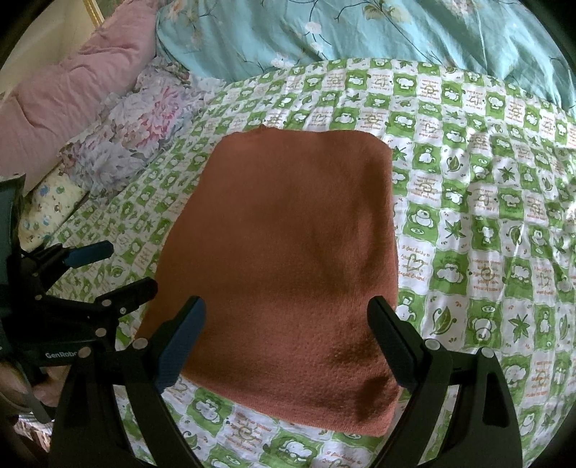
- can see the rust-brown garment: True
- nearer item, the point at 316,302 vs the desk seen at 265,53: No desk visible
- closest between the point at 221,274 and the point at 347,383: The point at 347,383
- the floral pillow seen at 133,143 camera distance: 0.394 meters
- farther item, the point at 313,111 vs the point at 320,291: The point at 313,111
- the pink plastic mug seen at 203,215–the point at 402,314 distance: Pink plastic mug not visible
